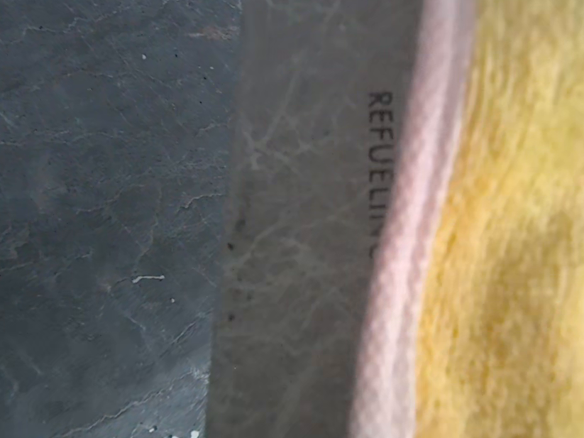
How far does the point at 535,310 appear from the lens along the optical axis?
5.6 cm

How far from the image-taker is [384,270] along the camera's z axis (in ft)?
0.201

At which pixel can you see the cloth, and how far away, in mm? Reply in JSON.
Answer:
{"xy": [521, 179], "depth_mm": 57}

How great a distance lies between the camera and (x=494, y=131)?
0.056 m

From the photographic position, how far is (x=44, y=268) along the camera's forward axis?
0.213 metres

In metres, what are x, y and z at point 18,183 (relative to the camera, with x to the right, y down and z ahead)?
(-0.107, -0.013, 0.221)

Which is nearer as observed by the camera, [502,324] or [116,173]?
[502,324]

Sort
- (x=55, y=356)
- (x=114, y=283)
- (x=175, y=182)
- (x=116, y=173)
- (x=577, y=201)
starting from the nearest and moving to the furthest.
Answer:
(x=577, y=201), (x=55, y=356), (x=114, y=283), (x=116, y=173), (x=175, y=182)

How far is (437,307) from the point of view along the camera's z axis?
0.192 ft

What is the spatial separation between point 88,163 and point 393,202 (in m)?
0.211

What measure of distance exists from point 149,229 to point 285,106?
17.9 cm

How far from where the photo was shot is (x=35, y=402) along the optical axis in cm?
19.2

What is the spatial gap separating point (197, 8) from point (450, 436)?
33.5cm

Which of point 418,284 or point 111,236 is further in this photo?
point 111,236

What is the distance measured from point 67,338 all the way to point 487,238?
191mm

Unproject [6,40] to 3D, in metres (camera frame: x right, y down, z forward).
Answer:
(-0.122, -0.073, 0.244)

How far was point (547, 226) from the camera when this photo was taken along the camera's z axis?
57 millimetres

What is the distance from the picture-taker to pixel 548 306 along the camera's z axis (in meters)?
0.056
